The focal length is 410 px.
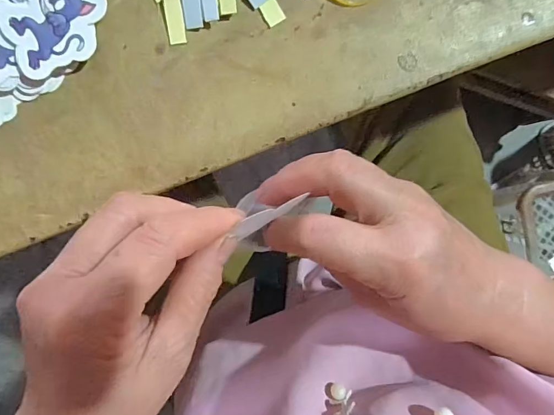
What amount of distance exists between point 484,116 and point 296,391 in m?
0.907

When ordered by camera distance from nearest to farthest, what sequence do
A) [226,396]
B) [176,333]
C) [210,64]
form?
1. [176,333]
2. [210,64]
3. [226,396]

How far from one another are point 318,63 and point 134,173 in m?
0.133

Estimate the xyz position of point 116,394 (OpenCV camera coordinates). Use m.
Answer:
(-0.062, 0.072, 0.159)

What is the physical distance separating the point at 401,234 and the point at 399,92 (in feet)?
0.382

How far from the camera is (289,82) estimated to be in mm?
252

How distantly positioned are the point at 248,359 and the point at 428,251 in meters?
0.202

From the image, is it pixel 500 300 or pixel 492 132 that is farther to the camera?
pixel 492 132

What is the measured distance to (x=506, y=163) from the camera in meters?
1.024

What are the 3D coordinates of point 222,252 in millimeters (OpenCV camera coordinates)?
(-25, 21, 187)

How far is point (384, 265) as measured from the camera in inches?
7.25

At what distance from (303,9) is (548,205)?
2.111ft

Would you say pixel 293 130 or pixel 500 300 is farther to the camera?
pixel 293 130

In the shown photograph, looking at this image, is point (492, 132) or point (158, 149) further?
point (492, 132)

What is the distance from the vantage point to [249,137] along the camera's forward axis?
25.4 centimetres

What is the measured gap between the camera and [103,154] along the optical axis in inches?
9.69

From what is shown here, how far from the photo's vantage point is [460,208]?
487 mm

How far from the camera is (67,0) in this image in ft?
0.744

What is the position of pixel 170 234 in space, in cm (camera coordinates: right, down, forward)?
(-4.2, 1.0, 15.9)

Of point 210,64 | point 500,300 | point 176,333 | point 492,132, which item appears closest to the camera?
point 176,333

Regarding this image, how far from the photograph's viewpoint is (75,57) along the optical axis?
0.230 metres

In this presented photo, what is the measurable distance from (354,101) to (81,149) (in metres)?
0.172

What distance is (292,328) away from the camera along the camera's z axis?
334 millimetres
